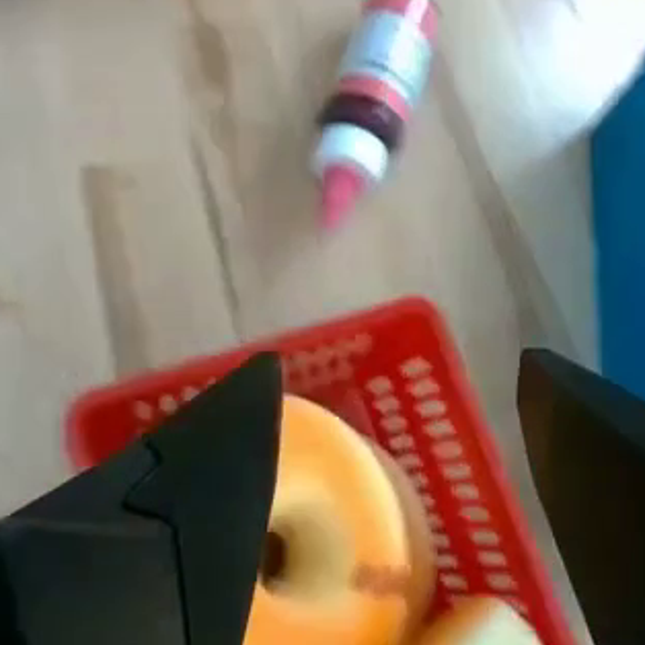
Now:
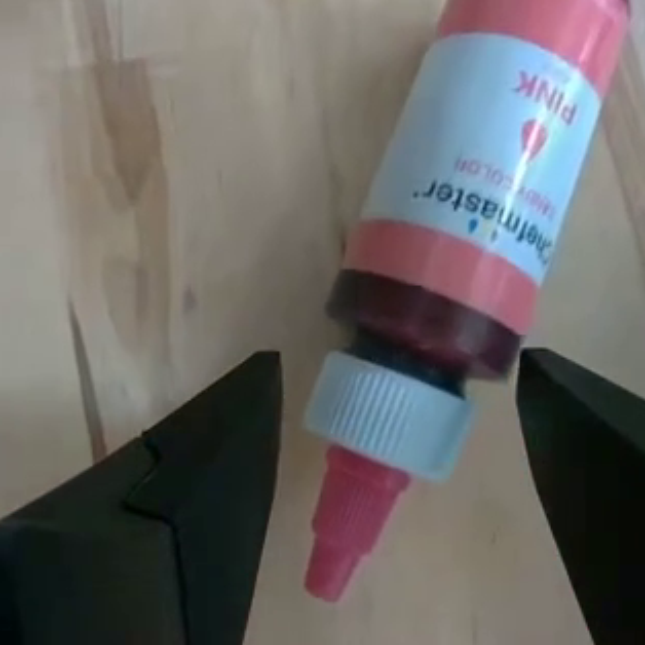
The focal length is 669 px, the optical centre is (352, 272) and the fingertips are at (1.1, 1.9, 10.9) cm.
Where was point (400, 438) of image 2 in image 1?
[362, 149]
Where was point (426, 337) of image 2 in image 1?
[369, 112]
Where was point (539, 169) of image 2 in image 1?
[406, 61]
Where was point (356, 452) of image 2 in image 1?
[344, 158]
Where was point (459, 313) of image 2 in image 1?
[381, 105]
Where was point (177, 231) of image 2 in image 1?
[239, 100]
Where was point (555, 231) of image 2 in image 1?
[414, 89]
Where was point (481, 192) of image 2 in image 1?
[385, 64]
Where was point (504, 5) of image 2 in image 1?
[388, 0]
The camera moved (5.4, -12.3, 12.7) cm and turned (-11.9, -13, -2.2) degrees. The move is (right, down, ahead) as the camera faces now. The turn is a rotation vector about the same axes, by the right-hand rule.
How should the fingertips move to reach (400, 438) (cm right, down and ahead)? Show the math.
Match in image 1: (362, 149)
Lens distortion: small
With the camera's turn undone = (362, 149) rotated by (11.9, 13, 2.2) degrees = (531, -6)
Shift in y = -6 - 438 = -444 px
Pixels from centre = -6 - 272 = -278 px
Depth = (focal length × move down - pixels from centre × move ahead) / shift = (669 × (-12.3) - (-278) × 12.7) / (-444) = (-8228.7 - (-3530.6)) / (-444) = -4698.1 / (-444) = 10.6 cm
Right of the camera = (x - centre x) × depth / focal length = (400 - 352) × 10.6 / 669 = 0.8 cm
Down from the camera = (y - centre y) × depth / focal length = (438 - 272) × 10.6 / 669 = 2.6 cm
Offset = (right, down, depth) - fingertips = (0.8, 2.6, 10.6) - (1.1, 1.9, 10.9) = (-0.3, 0.7, -0.3) cm
Would closing now pinch that exact spot? yes
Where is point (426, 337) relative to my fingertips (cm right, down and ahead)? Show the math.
Match in image 1: (369, 112)
Lens distortion: small
With the camera's turn undone = (369, 112) rotated by (11.9, 13, 2.2) degrees = (542, -50)
Shift in y = -50 - 337 = -387 px
Pixels from centre = -50 - 272 = -322 px
Depth = (focal length × move down - pixels from centre × move ahead) / shift = (669 × (-12.3) - (-322) × 12.7) / (-387) = (-8228.7 - (-4089.4)) / (-387) = -4139.3 / (-387) = 10.7 cm
Right of the camera = (x - centre x) × depth / focal length = (426 - 352) × 10.7 / 669 = 1.2 cm
Down from the camera = (y - centre y) × depth / focal length = (337 - 272) × 10.7 / 669 = 1.0 cm
Offset = (right, down, depth) - fingertips = (1.2, 1.0, 10.7) - (1.1, 1.9, 10.9) = (0.1, -0.9, -0.2) cm
Would closing now pinch that exact spot? yes
